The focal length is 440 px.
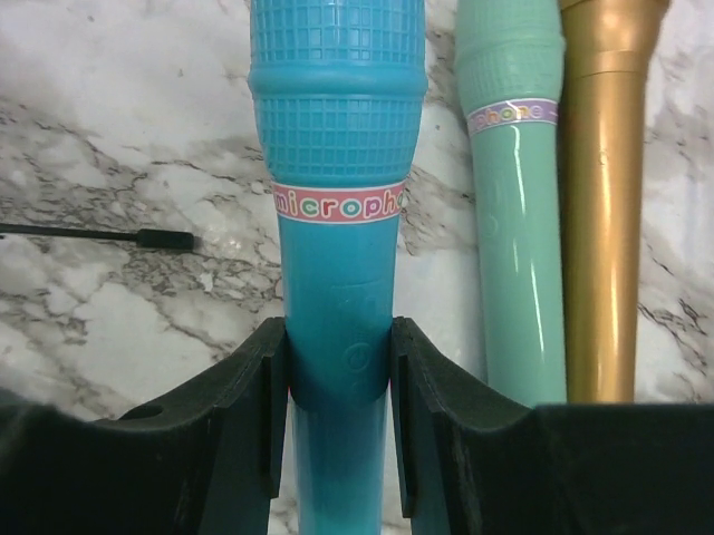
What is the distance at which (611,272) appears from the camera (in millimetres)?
182

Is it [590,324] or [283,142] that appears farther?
[590,324]

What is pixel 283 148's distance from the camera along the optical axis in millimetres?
102

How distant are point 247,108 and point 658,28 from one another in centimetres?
17.9

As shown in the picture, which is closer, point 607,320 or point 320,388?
point 320,388

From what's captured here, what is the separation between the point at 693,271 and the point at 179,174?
0.843 feet

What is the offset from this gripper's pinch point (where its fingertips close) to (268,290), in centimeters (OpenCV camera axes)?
(-3.5, -1.1, 4.6)

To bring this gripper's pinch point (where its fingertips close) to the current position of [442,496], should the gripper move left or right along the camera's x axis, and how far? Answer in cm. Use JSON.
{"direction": "right", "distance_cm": 1.7}

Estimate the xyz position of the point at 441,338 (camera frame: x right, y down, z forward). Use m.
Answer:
(0.038, 0.032, 0.205)

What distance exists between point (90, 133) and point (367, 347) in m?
0.157

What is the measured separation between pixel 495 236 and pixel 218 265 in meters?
0.121

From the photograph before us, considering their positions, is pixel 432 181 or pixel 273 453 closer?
pixel 273 453

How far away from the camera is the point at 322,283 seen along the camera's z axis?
0.373 ft

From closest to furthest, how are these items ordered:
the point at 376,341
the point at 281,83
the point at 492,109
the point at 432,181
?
the point at 281,83 → the point at 376,341 → the point at 492,109 → the point at 432,181

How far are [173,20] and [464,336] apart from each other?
0.195m

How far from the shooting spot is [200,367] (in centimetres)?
19.0

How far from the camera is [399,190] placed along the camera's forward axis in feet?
0.374

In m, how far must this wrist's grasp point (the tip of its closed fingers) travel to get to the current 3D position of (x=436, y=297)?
0.070

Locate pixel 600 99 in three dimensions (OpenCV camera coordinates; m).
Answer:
(0.100, -0.071, 0.181)

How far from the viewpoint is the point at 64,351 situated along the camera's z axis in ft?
0.601

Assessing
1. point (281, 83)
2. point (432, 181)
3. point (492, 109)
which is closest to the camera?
point (281, 83)

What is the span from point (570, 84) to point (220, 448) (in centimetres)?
19.6

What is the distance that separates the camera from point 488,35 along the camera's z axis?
174 mm

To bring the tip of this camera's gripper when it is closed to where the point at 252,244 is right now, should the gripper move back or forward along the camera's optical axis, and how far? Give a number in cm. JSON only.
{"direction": "forward", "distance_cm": 4.6}

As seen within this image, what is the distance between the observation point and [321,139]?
0.320 feet

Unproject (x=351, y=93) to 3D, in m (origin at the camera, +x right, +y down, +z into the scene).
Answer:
(-0.002, -0.038, 0.093)

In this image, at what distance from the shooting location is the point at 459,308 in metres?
0.206
